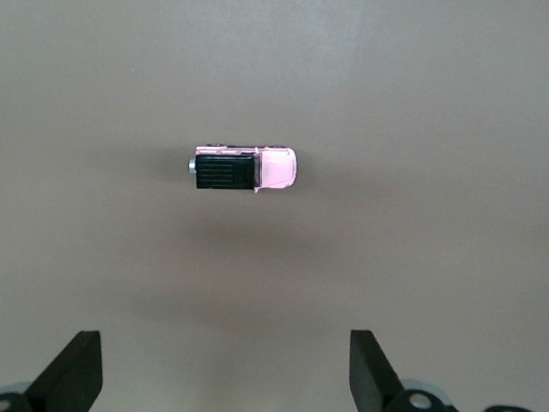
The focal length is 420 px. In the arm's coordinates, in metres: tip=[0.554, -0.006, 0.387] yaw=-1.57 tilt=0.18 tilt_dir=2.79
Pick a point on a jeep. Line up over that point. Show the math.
Jeep: pixel (247, 169)
Where the gripper would land: (263, 151)
Offset right in the picture ≈ -0.019 m
Offset up in the picture ≈ -0.018 m
Picture right, in the arm's axes = (cos(yaw), sin(yaw)) = (cos(-1.57), sin(-1.57)) = (0.001, -1.000)
Picture up, in the arm's axes = (-sin(yaw), cos(yaw)) = (1.000, 0.001)
Move = offset right × picture right + offset up × picture up = -0.019 × (0.001, -1.000) + (-0.018) × (1.000, 0.001) = (-0.018, 0.019) m
Goal = tip + move = (0.554, -0.006) + (-0.018, 0.019) = (0.536, 0.013) m
Length of the move = √((-0.018)² + 0.019²) = 0.026 m
Lined up before the move (within 0.02 m)? 0.026 ≥ 0.02, so no
